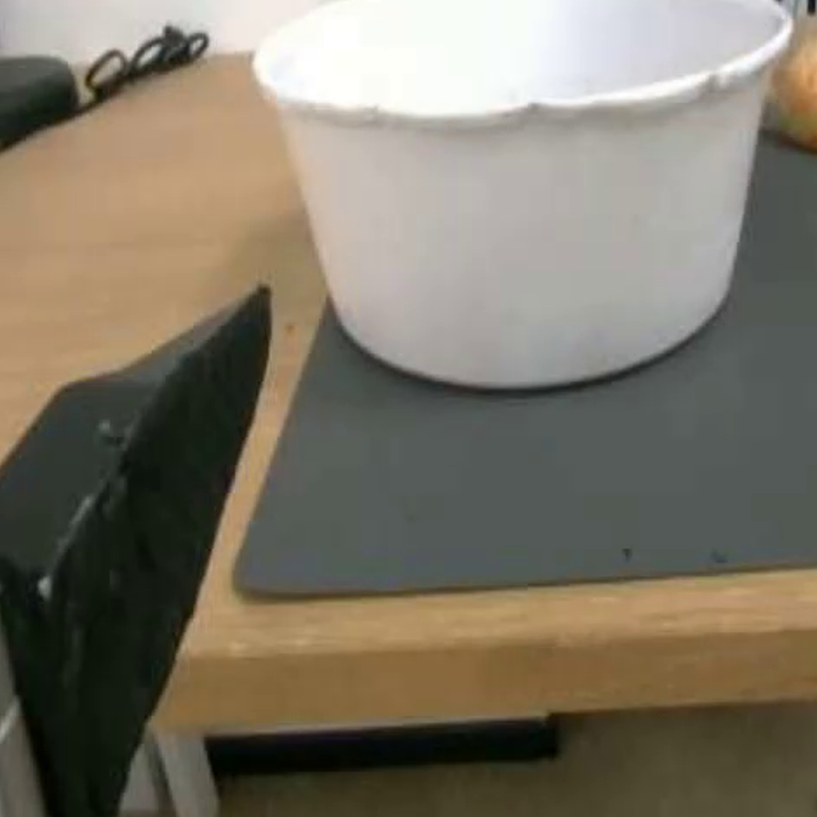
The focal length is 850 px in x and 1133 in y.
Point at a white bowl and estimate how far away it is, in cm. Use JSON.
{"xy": [525, 145], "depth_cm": 28.2}
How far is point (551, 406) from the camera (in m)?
0.327
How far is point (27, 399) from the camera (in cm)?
35.6
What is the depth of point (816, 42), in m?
0.516
